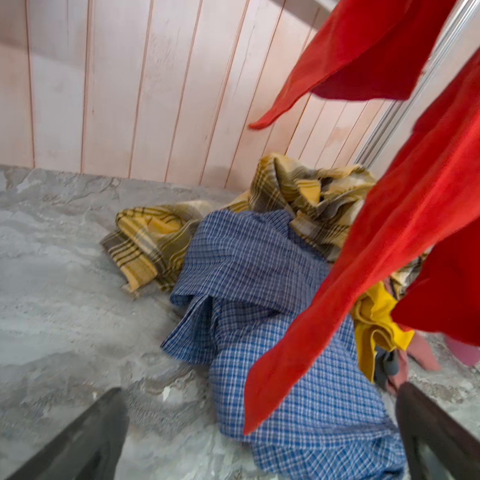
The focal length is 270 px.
When adding a border on one side to centre the plaid at (323,195), which side is left without a border, right or left? Return JSON.

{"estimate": "left"}

Would the plaid at (323,195) survive a crop that discards everything to the left of the gripper? Return JSON.

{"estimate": "yes"}

